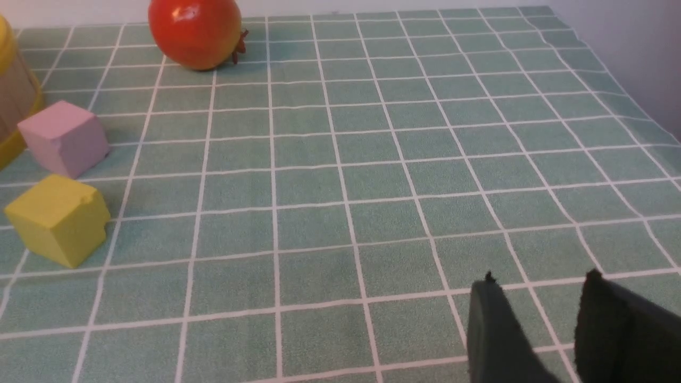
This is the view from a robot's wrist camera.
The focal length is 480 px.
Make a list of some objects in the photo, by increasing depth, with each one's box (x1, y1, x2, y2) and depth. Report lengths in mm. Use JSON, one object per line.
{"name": "yellow cube", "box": [5, 174, 111, 268], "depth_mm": 261}
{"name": "pink cube", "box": [18, 101, 110, 179], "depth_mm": 317}
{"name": "yellow wooden object", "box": [0, 15, 44, 170], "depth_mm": 351}

